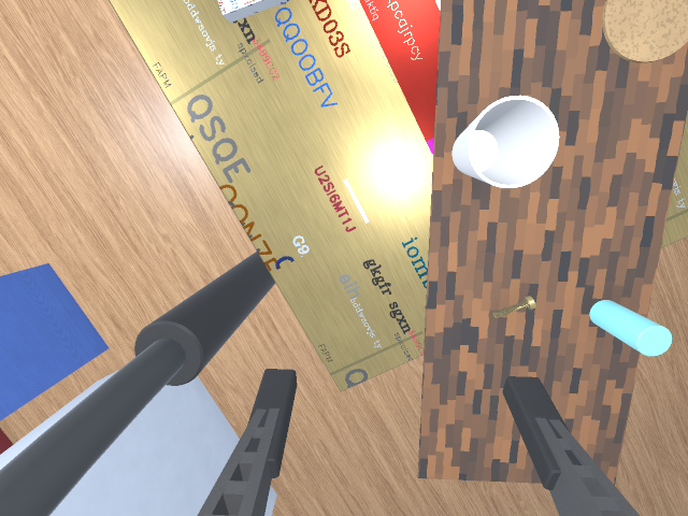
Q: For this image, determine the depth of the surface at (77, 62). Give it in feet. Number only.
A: 4.0
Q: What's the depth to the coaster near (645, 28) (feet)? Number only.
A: 1.2
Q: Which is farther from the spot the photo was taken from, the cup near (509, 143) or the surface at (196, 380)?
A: surface at (196, 380)
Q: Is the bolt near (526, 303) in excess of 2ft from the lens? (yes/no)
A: No.
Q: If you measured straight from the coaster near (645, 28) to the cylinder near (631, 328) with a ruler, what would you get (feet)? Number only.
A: 1.0
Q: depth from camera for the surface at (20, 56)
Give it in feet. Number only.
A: 4.1
